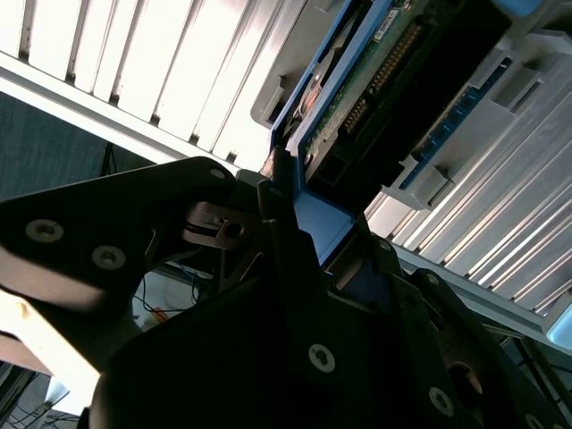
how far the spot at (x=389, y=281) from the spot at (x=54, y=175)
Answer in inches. 55.7in
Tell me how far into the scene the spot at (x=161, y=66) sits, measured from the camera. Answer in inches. 12.2in
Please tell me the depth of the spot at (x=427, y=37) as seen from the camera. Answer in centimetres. 10.5cm
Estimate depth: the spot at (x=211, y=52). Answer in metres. 0.302m
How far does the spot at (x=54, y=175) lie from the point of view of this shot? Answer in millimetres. 1229mm
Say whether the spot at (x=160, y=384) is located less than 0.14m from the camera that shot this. yes
